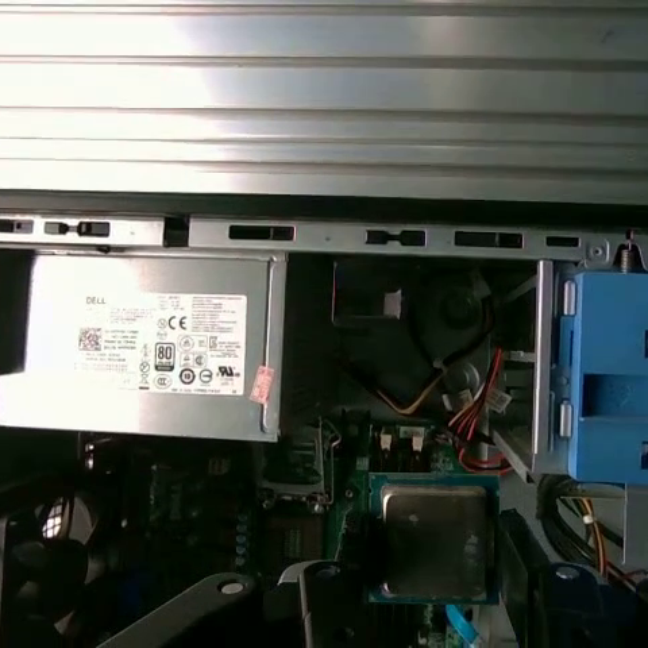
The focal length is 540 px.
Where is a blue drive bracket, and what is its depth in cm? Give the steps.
Location: (624, 357)
Edges: (629, 274), (629, 483)
Size in pixels = 483 - 274 = 209 px
Physical size ≈ 8.0 cm
Depth = focal length · physical size / size in pixels = 540 · 8.0 / 209 = 20.7 cm
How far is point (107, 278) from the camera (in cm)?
23.1
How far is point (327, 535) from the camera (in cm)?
36.2
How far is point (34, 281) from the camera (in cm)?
23.3
